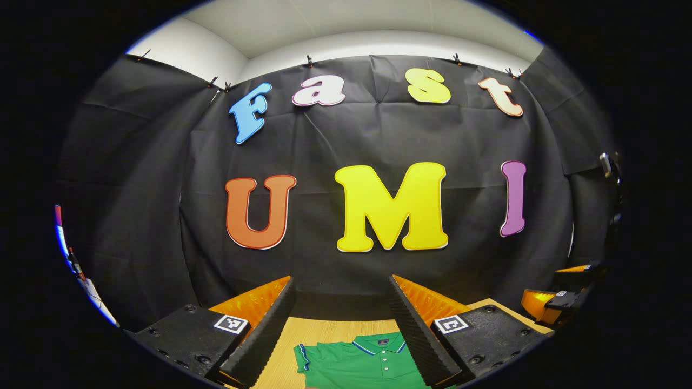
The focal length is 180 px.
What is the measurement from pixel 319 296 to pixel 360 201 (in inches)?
13.03

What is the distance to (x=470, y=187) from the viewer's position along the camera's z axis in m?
0.427

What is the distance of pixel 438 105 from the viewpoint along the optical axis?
44.9 centimetres

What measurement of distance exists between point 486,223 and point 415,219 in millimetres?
282

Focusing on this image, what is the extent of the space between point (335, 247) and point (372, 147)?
0.315 m

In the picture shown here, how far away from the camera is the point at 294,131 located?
0.464 metres

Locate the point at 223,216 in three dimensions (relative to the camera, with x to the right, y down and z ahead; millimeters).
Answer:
(-381, 73, 443)

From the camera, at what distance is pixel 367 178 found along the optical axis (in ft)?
1.434

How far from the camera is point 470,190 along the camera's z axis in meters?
0.425

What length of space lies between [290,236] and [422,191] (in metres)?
0.379

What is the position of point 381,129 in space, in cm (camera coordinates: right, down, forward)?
(10.3, -21.6, 44.9)

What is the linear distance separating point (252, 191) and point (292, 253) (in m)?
0.228

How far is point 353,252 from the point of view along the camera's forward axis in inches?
16.68

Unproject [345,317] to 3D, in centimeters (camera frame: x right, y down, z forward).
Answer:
(0.1, 42.8, 41.3)

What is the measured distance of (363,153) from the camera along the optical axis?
17.57 inches

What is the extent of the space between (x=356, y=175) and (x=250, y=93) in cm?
54.8

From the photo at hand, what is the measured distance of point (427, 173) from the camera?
433mm

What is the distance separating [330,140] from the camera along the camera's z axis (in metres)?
0.456
